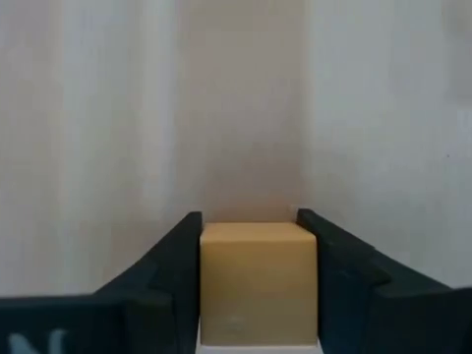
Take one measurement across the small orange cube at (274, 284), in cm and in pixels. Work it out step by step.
Actual span ≈ 2.9 cm
Edges: (201, 284), (318, 284)
Span in the image = 318 - 201 = 117 px
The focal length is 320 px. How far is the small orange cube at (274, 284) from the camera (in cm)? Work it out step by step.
Distance = focal length * actual span / span in the image = 320 * 2.9 / 117 = 7.9 cm
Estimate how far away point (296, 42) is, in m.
0.11
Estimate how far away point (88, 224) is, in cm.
11.6
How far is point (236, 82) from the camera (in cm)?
11.3
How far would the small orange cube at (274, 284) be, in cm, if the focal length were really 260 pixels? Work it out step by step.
Distance = focal length * actual span / span in the image = 260 * 2.9 / 117 = 6.4 cm
